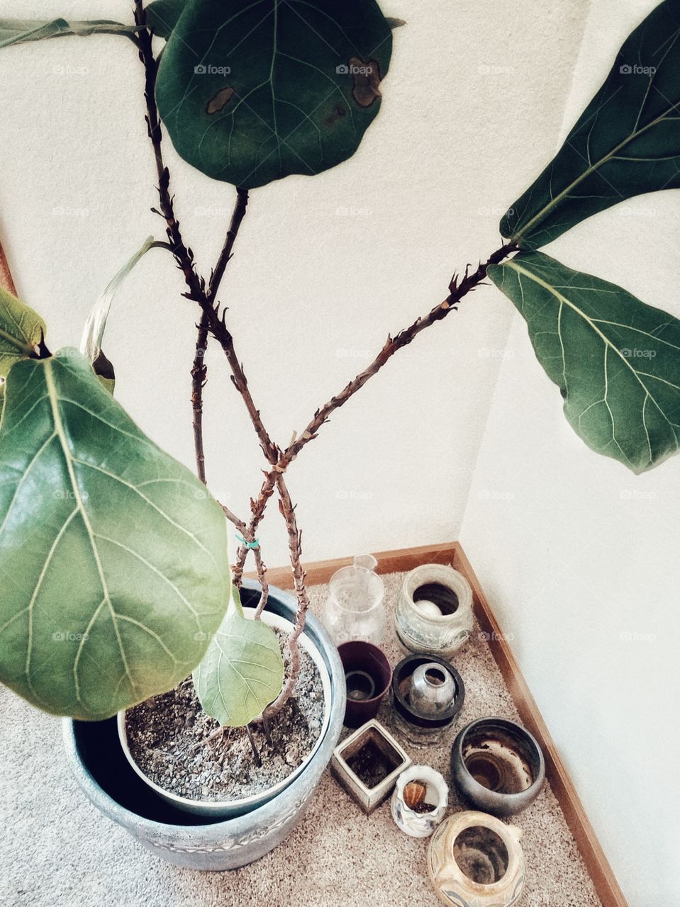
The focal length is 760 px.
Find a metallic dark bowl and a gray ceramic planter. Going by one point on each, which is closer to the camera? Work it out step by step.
Metallic dark bowl: at (498, 767), depth ≈ 114.3 cm
Gray ceramic planter: at (186, 827), depth ≈ 85.8 cm
Comparison: 85.8 < 114.3
Closer to the camera: gray ceramic planter
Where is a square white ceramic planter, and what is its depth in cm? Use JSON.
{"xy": [383, 753], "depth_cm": 114.7}
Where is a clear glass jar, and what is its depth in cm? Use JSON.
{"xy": [356, 603], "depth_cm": 130.8}
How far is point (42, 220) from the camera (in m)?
0.92
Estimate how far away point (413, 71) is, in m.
0.90
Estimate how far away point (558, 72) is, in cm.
92.3
